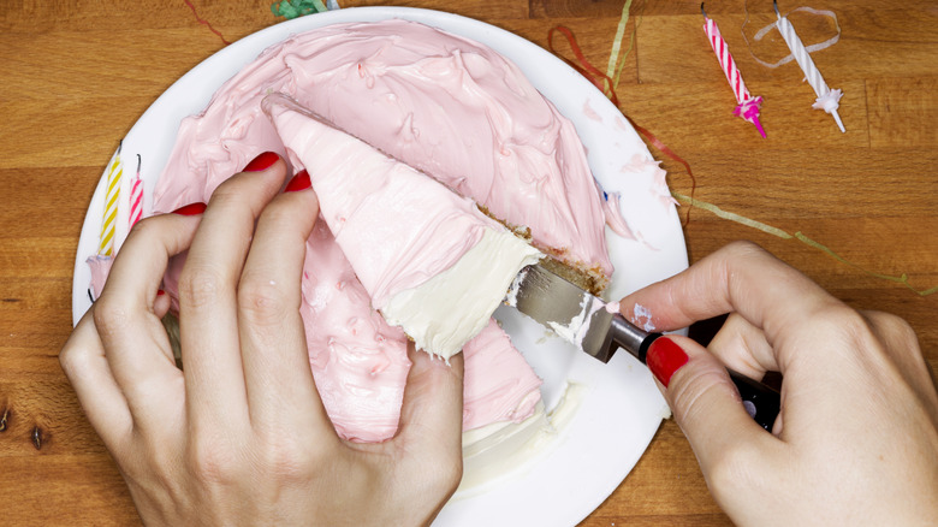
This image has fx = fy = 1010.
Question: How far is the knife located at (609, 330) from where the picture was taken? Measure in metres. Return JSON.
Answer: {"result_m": 0.367}

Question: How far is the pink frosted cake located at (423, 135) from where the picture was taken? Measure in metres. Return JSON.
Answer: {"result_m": 0.378}

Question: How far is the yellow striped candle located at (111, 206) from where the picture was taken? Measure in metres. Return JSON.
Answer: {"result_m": 0.409}

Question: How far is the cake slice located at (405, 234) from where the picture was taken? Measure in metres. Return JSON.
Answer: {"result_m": 0.350}

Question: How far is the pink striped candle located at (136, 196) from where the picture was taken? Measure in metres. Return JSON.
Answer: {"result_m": 0.409}

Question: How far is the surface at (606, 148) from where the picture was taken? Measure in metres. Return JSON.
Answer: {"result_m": 0.410}

